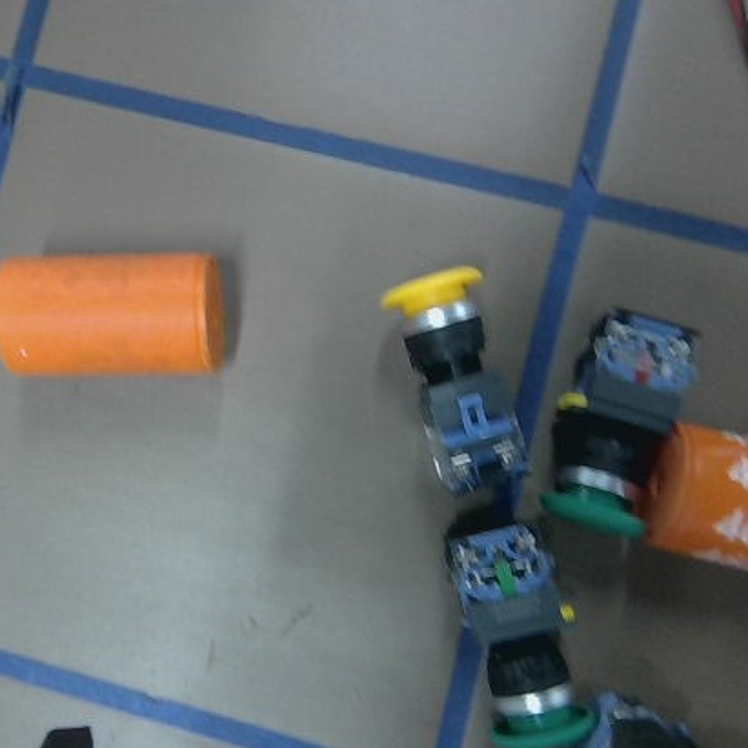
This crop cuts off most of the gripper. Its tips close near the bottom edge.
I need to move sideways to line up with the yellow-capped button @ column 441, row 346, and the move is 4.5 cm right.
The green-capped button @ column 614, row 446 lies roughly 18.9 cm from the fingertips.
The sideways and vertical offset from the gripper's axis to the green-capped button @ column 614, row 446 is 10.7 cm right and 3.8 cm up.
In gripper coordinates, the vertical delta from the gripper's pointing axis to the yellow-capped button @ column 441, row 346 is 7.4 cm up.
